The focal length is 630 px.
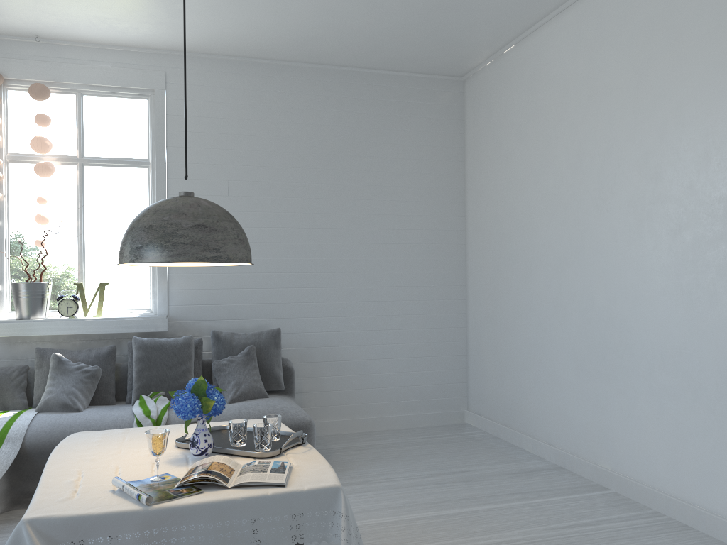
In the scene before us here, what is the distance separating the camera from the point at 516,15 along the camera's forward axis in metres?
5.17

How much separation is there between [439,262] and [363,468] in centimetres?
246

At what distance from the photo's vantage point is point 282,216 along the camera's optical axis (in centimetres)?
617

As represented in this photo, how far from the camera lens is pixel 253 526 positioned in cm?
230

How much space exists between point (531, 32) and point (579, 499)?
3.83m

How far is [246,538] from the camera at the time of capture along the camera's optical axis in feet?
7.52

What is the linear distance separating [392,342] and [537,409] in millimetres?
1676

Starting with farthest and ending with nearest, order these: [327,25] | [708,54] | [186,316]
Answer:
[186,316]
[327,25]
[708,54]

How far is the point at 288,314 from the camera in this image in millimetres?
6183

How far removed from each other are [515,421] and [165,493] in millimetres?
4098

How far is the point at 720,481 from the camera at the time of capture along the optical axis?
11.9ft

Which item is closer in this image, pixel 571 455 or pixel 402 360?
pixel 571 455

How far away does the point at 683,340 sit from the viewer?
387 centimetres

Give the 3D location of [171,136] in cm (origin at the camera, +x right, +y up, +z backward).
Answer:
(-179, 137, -587)

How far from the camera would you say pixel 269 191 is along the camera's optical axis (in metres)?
6.13

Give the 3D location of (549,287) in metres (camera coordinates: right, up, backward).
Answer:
(1.55, -0.03, -5.24)

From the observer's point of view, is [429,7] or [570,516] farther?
[429,7]

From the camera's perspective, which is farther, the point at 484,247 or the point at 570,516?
the point at 484,247

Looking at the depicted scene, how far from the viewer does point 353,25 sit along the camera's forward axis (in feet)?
17.4

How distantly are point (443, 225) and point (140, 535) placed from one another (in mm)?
5003

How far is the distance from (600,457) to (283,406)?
2.43 m

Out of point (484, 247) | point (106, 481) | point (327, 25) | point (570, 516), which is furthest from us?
point (484, 247)

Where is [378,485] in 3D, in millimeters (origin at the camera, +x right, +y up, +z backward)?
(113, -1489, -4641)
